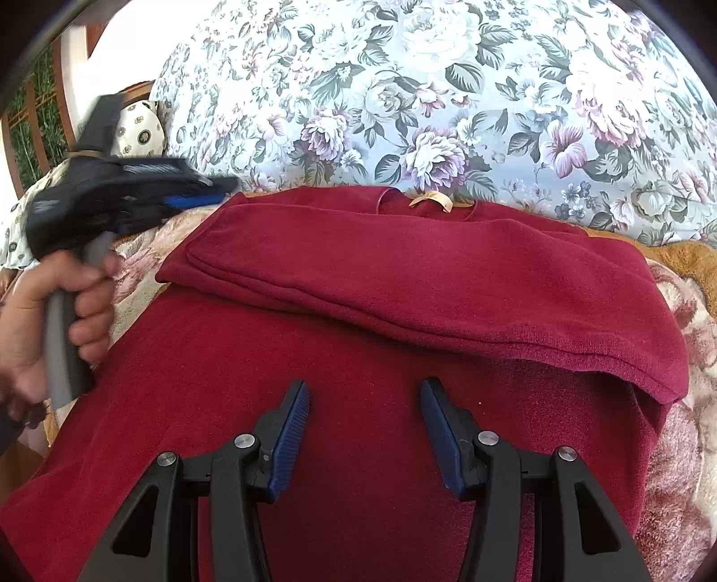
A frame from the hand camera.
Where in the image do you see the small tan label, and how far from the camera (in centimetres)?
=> (434, 196), 25.6 cm
